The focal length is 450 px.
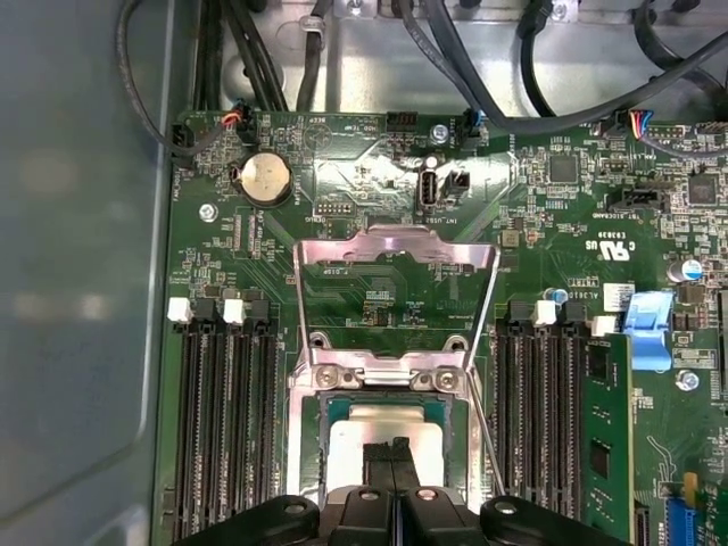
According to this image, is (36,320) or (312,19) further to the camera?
(312,19)

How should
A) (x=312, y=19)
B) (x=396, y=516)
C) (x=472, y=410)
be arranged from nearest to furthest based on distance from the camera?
1. (x=396, y=516)
2. (x=472, y=410)
3. (x=312, y=19)

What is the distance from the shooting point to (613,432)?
15.3 cm

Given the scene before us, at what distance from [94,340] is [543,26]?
219 mm

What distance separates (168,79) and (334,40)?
0.248 ft

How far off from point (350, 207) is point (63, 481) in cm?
13.2

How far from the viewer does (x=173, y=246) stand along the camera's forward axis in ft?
0.603

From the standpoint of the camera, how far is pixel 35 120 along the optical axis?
113mm

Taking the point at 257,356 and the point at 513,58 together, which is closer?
the point at 257,356

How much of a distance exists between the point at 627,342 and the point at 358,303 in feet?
0.315

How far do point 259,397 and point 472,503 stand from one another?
0.302ft

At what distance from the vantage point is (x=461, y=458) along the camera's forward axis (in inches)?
6.89

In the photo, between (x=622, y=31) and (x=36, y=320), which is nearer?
(x=36, y=320)

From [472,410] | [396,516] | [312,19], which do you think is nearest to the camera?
[396,516]

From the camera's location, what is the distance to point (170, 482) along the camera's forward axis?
17.4 cm

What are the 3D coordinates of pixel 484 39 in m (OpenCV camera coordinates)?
(0.056, -0.110, 0.206)

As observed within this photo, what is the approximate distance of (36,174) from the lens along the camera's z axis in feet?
0.373

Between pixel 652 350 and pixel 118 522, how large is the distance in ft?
0.682

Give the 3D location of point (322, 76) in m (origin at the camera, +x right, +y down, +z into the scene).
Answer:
(-0.018, -0.092, 0.206)

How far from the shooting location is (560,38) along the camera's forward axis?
20.6 cm

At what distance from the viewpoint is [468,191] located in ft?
0.610

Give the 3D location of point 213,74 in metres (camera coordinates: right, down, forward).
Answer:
(-0.068, -0.093, 0.205)

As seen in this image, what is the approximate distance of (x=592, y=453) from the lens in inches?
6.50
